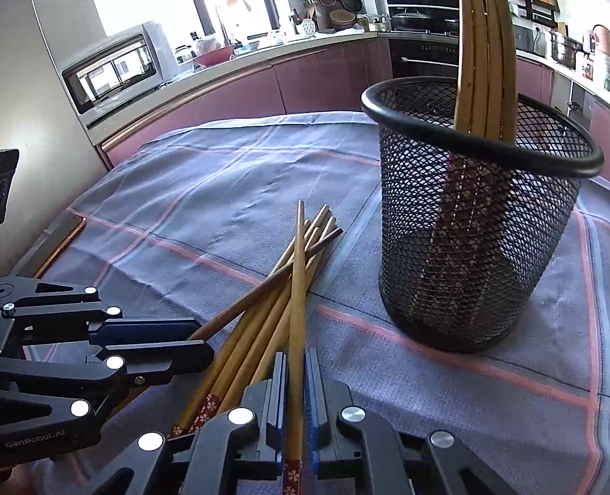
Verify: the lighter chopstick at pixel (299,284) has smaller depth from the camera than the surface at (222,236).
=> Yes
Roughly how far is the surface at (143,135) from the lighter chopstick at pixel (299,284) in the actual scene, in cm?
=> About 70.9 centimeters.
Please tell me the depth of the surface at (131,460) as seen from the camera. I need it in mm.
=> Looks like 48 millimeters.
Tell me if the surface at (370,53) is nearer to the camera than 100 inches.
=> Yes
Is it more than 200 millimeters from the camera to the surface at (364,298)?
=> No
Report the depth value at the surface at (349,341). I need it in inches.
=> It's roughly 5.1 inches from the lens.
